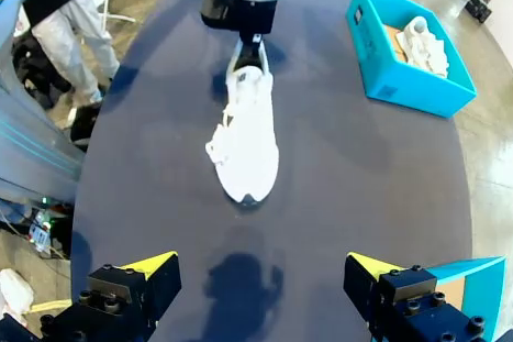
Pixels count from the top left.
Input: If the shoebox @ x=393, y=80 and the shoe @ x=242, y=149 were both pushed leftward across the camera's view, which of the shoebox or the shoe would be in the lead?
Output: the shoe
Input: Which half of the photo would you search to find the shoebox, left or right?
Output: right
